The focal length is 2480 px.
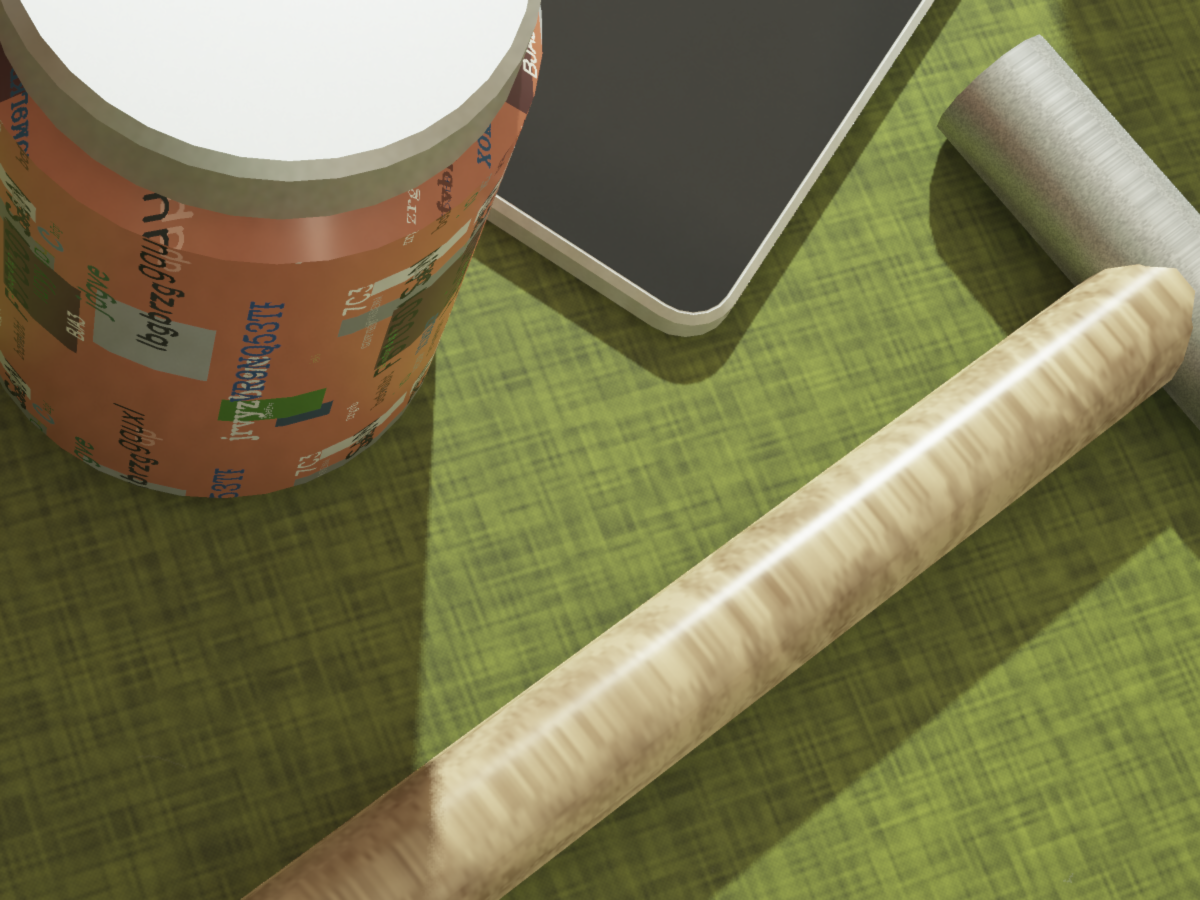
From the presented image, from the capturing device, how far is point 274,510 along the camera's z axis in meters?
0.433

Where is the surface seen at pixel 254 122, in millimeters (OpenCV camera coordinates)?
(-46, -43, 329)

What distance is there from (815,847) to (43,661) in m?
0.136

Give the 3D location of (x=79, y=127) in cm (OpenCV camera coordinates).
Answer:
(-7.0, -4.3, 33.2)

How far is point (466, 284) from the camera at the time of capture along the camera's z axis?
0.458 meters

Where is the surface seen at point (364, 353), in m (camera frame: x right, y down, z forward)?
(-0.037, -0.015, 0.386)

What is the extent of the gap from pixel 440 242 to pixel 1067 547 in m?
0.159

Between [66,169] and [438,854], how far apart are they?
0.405 ft

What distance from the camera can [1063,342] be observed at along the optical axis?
453mm

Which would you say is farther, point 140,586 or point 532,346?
point 532,346

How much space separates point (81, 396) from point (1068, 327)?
179mm

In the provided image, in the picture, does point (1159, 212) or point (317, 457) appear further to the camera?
point (1159, 212)

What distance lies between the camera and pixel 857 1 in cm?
49.2

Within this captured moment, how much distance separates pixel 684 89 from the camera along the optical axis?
18.70 inches

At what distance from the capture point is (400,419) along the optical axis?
44.5cm

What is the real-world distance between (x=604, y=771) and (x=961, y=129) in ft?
0.502

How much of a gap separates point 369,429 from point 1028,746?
0.132 m

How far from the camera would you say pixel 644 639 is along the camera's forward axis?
0.414 metres

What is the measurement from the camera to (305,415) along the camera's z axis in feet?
1.310

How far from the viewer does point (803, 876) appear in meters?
0.429
